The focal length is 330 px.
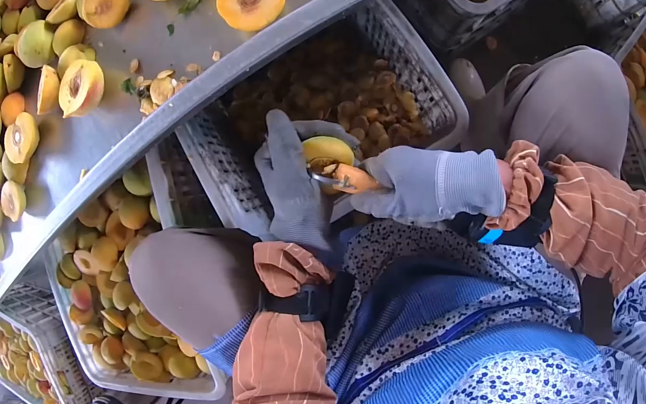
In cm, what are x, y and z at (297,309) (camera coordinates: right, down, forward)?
(-2.3, 9.8, 28.7)

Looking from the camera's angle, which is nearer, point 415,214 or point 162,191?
point 415,214

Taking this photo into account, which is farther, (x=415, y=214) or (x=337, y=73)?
(x=337, y=73)

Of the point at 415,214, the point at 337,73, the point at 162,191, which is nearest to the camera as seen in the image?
the point at 415,214

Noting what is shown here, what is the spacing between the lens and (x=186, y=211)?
1.740 feet

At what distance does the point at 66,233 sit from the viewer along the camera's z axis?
46.8 centimetres

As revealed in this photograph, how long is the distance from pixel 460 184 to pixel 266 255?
0.552ft

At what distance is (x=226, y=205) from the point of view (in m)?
0.428

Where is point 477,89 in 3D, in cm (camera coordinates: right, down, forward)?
(31.0, -21.8, 57.0)

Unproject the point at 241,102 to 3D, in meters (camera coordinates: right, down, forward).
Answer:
(-0.172, -0.210, 0.657)

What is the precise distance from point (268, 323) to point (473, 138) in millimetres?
478

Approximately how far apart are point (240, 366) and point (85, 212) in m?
0.429

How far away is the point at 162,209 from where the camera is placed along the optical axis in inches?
17.32

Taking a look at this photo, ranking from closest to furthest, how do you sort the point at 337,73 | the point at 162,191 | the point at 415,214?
the point at 415,214 < the point at 162,191 < the point at 337,73

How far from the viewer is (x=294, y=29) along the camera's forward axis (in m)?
0.223

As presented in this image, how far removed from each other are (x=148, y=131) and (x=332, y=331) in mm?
276

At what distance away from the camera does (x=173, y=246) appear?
28.5 cm

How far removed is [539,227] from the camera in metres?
0.221

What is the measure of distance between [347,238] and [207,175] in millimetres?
211

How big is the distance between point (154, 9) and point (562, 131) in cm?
43.8

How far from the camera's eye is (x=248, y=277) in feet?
1.063

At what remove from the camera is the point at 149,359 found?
47.8 cm
